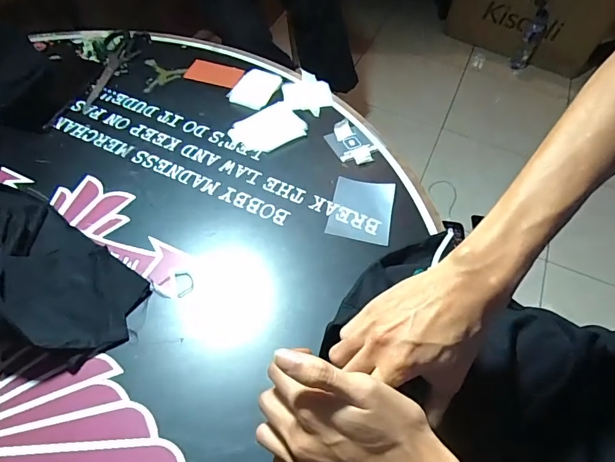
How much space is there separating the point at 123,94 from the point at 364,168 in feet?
1.27

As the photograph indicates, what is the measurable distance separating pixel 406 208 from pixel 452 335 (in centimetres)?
24.9

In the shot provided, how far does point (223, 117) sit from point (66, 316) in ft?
1.14

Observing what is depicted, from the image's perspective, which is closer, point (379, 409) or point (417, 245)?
point (379, 409)

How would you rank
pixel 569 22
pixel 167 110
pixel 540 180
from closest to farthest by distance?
1. pixel 540 180
2. pixel 167 110
3. pixel 569 22

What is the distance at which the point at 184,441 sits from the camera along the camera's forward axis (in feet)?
1.26

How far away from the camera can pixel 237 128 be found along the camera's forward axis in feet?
2.01

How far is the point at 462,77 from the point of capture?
1.67 m

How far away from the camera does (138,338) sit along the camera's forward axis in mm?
436

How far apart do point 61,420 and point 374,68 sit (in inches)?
60.03

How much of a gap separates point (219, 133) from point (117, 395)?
364 mm

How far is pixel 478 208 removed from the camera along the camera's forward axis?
126.6 centimetres

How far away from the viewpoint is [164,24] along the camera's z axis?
1.50 metres

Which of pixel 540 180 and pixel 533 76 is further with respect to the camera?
pixel 533 76

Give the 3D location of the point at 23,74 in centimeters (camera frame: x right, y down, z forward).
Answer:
(-43.5, -23.8, 65.0)

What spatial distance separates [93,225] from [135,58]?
1.125 ft

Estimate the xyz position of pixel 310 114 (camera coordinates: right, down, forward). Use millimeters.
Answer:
(5, -175, 640)

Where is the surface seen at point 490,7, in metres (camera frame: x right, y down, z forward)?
(0.695, -0.848, 1.617)

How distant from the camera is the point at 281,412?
12.54 inches

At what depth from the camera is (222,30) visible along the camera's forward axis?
1223 millimetres

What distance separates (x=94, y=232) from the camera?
50.5 cm

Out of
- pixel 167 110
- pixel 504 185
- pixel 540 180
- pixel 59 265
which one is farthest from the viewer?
pixel 504 185

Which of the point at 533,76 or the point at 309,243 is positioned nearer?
the point at 309,243
